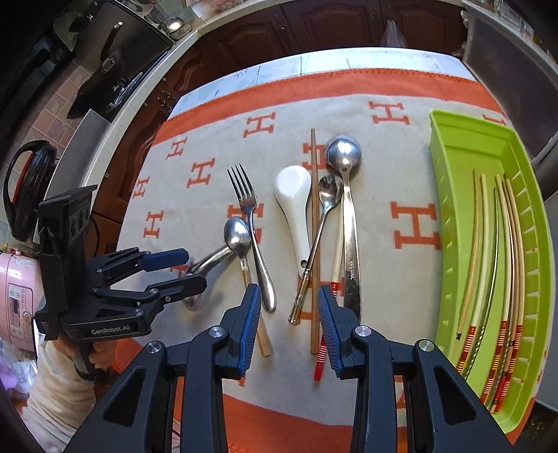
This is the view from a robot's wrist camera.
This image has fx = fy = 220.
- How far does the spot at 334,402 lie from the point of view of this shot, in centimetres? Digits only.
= 15
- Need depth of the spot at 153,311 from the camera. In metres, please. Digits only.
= 0.13
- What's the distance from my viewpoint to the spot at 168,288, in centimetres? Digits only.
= 15
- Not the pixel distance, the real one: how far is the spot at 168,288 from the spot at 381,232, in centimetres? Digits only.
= 19
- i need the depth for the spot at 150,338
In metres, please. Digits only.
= 0.23
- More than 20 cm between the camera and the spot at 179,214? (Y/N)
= Y
